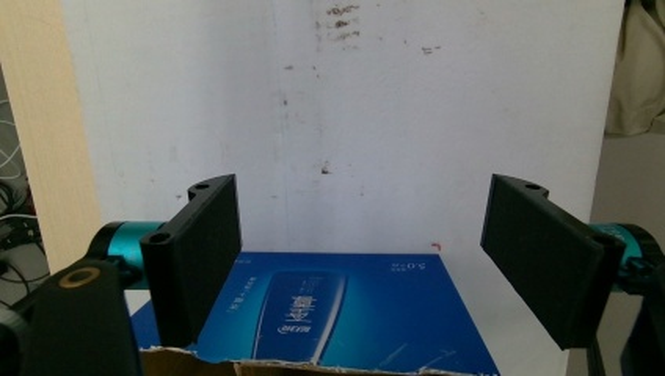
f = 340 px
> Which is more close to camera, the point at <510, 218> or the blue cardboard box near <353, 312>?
the point at <510, 218>
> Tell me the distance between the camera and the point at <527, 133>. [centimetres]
30.9 cm
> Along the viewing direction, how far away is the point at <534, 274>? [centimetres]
8.7 cm
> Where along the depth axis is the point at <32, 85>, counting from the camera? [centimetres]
35.1 cm
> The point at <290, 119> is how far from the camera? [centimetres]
32.3 cm
